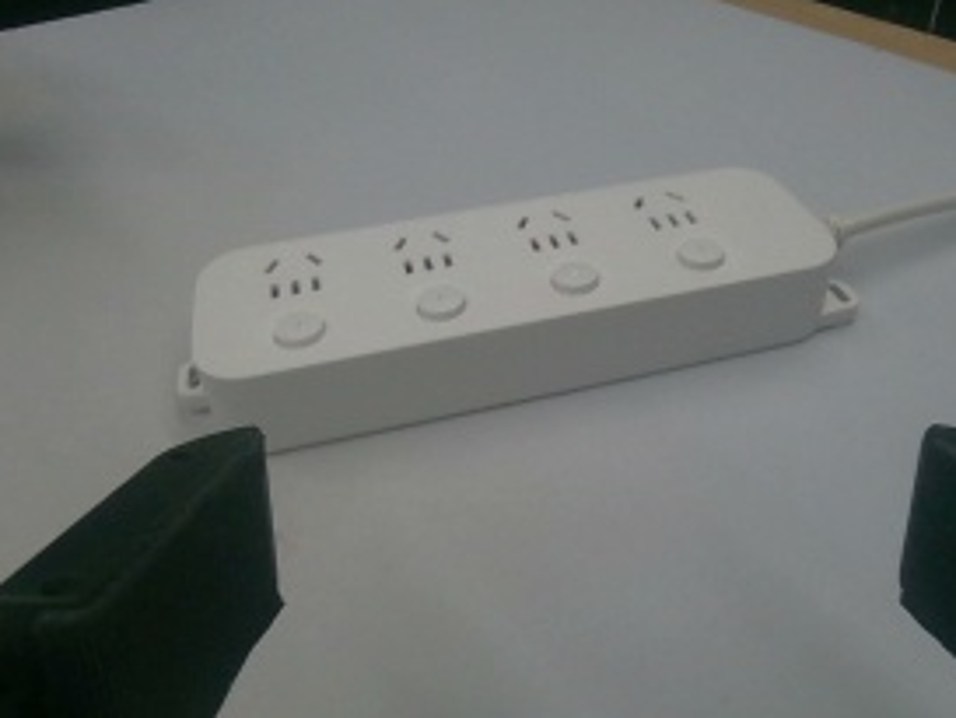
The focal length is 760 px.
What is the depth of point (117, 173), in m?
0.36
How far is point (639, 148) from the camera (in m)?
0.35
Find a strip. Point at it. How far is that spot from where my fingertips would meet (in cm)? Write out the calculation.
Where the fingertips would meet: at (566, 471), depth ≈ 11.2 cm
Strip: at (520, 281), depth ≈ 23.2 cm
Forward = object depth − fingertip depth = 23.2 − 11.2 = 12.0 cm
Right of the fingertips ≈ -0.4 cm
Down from the fingertips ≈ -4.9 cm
Distance = √(forward² + right² + down²) = √(12.0² + (-0.4)² + (-4.9)²) = 13.0 cm
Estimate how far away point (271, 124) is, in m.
0.39
